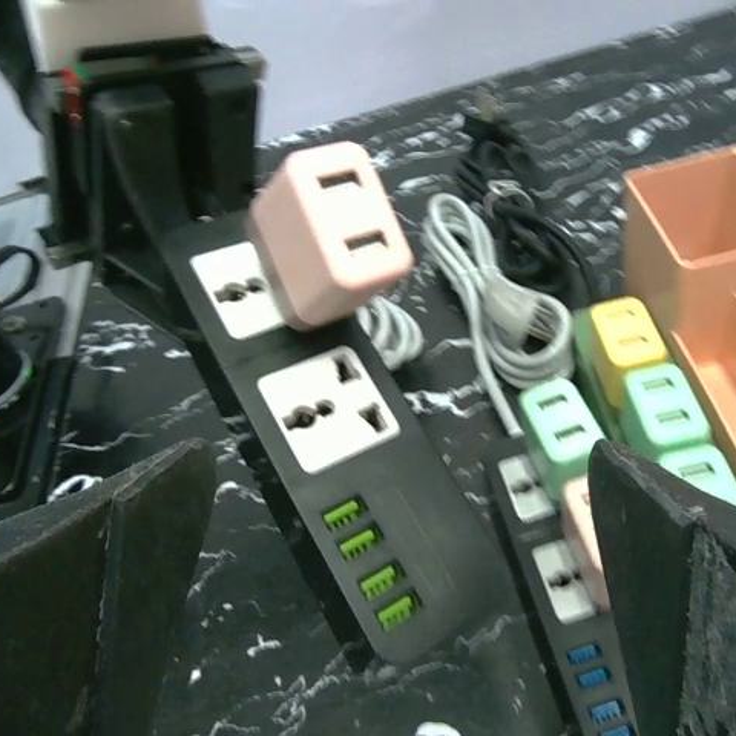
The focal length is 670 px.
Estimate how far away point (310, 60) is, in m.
0.645
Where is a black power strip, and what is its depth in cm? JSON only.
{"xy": [381, 522], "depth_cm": 18.9}
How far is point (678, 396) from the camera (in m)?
0.278
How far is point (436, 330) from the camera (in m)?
0.440
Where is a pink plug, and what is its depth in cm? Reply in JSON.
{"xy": [325, 233], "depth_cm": 17.2}
